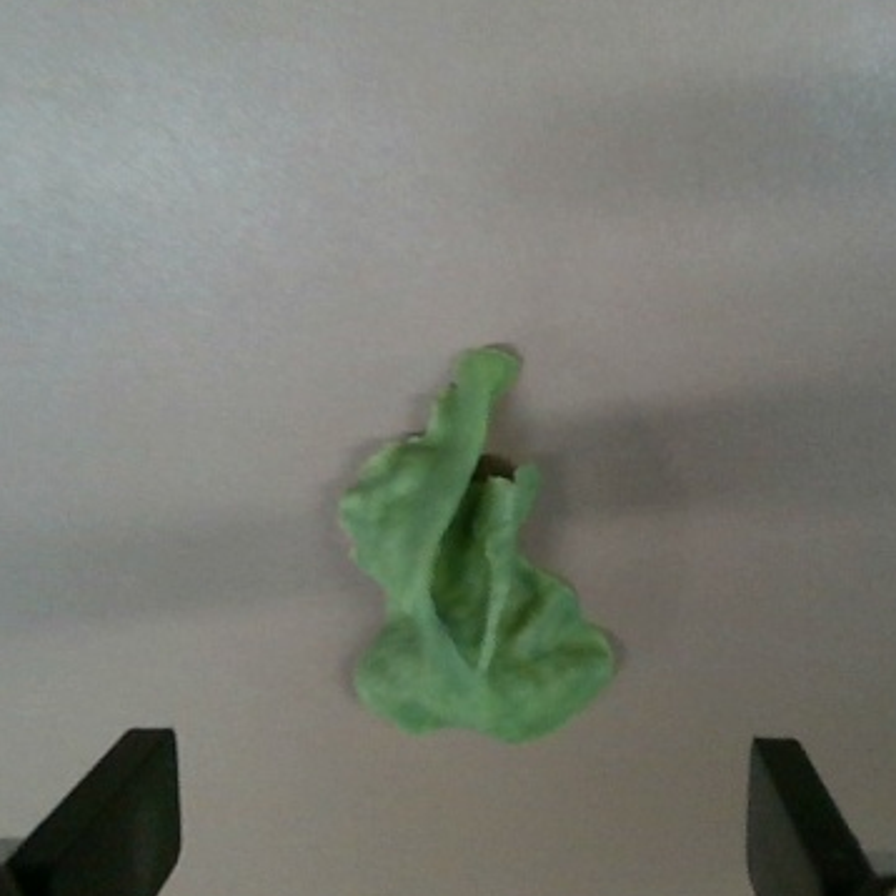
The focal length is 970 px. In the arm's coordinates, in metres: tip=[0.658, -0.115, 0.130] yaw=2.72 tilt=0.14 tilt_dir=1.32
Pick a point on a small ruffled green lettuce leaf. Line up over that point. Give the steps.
Small ruffled green lettuce leaf: at (486, 646)
Spot straight below the gripper: (479, 555)
Error right in the image ≈ 0.002 m
Error up in the image ≈ -0.022 m
Image right, in the arm's axes = (cos(yaw), sin(yaw)) = (cos(2.72), sin(2.72)) = (-0.912, 0.409)
Image up, in the arm's axes = (-sin(yaw), cos(yaw)) = (-0.409, -0.912)
Move = error right * image right + error up * image up = 0.002 * (-0.912, 0.409) + (-0.022) * (-0.409, -0.912) = (0.007, 0.021) m
New position = tip + move = (0.658, -0.115) + (0.007, 0.021) = (0.665, -0.094) m
Distance to move = sqrt(0.007^2 + 0.021^2) = 0.022 m
Lined up before the move (within 0.02 m)? 0.022 >= 0.02, so no
